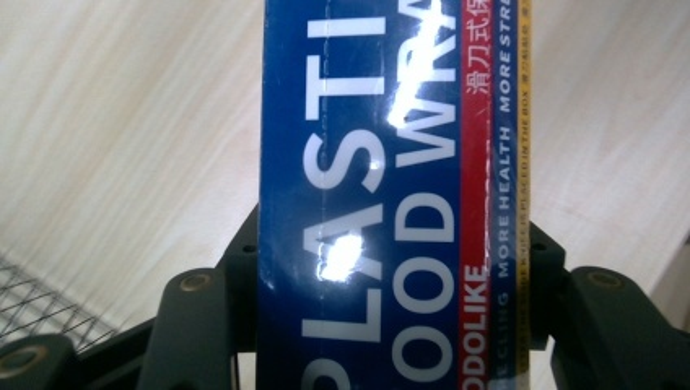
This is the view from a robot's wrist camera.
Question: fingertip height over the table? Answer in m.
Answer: About 0.093 m

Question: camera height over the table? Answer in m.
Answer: About 0.206 m

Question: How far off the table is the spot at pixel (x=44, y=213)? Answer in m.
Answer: About 0.000 m

